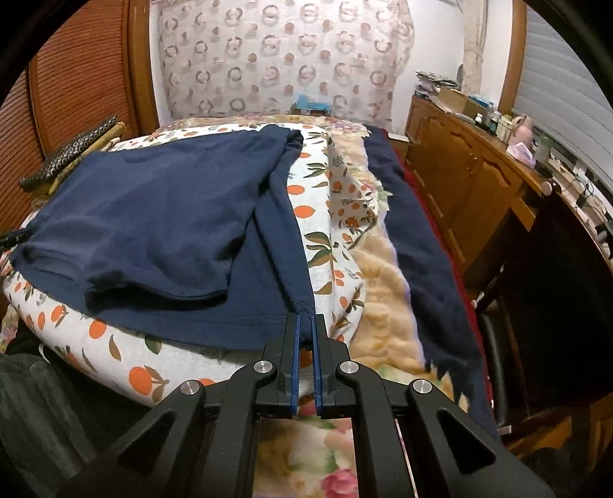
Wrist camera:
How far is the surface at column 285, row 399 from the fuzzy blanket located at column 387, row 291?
45.8 centimetres
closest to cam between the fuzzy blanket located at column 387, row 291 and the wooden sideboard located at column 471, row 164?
the fuzzy blanket
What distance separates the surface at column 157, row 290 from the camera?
13.8 centimetres
